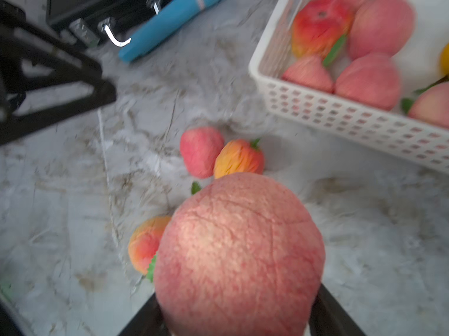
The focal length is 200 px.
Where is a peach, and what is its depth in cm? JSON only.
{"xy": [240, 255], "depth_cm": 6.8}
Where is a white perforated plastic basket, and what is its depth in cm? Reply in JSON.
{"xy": [378, 128], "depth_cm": 20.7}
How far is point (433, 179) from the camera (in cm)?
23.3
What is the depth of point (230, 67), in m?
0.328
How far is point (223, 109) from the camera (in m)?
0.313
